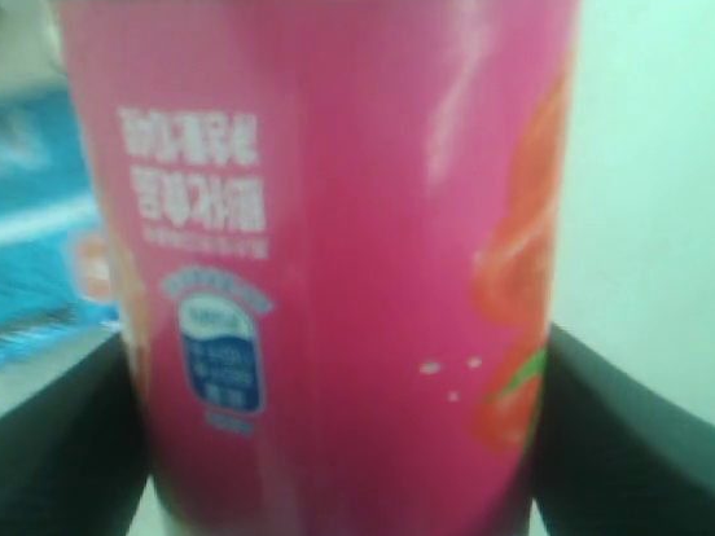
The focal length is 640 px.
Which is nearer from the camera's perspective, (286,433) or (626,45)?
(286,433)

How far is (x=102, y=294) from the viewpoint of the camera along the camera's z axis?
332 mm

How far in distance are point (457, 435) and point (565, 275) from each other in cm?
33.9

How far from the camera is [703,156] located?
413 millimetres

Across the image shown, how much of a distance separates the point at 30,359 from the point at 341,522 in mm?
320

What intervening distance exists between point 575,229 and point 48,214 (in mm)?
308

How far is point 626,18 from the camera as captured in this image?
413mm

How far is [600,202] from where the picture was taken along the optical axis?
40.7 centimetres

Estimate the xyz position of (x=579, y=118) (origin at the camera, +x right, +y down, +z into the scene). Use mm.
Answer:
(140, -94, 408)

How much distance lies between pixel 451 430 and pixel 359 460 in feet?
0.041

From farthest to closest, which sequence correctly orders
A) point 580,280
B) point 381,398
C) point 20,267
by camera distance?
1. point 580,280
2. point 20,267
3. point 381,398

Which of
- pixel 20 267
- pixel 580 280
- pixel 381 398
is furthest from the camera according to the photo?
pixel 580 280

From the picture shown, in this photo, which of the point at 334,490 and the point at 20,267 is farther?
the point at 20,267

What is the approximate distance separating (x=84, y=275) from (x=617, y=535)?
1.003 ft

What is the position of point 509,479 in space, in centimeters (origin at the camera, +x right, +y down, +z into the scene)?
(2.2, 3.1, 9.5)

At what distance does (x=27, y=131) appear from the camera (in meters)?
0.341

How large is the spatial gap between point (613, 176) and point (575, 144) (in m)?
0.031

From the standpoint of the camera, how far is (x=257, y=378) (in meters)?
0.078

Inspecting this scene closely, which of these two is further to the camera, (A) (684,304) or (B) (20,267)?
(A) (684,304)

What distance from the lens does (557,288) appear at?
1.315 ft

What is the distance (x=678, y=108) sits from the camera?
413mm

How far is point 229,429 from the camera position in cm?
8.3

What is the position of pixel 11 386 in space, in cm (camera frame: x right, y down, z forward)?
(-20.4, 7.0, 37.3)
